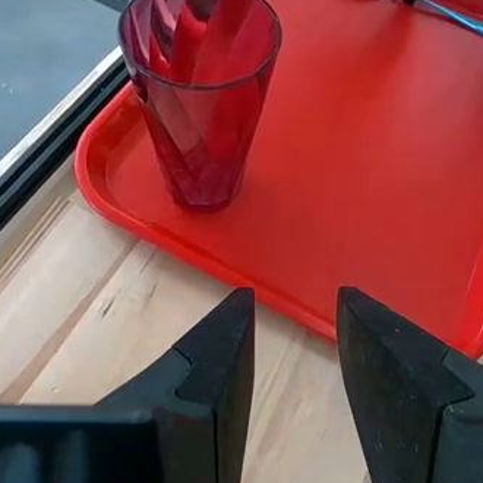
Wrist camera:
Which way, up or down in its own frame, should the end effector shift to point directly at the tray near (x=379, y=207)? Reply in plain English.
Shift down.

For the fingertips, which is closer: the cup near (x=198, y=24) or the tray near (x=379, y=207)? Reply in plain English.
The cup is closer.

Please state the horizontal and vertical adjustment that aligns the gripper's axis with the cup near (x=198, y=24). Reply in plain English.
Shift 4.9 cm left and 7.5 cm up.

